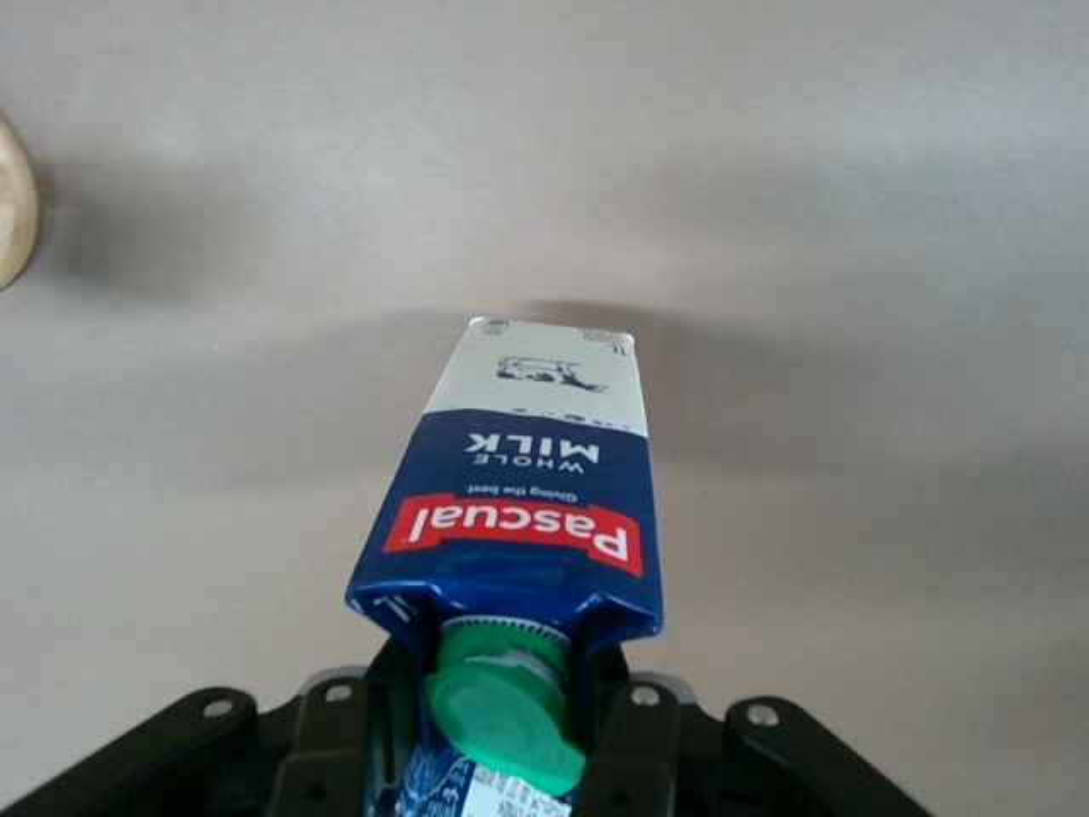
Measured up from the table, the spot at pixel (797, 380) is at 0 cm.
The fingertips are 24 cm off the table.
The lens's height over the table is 37 cm.
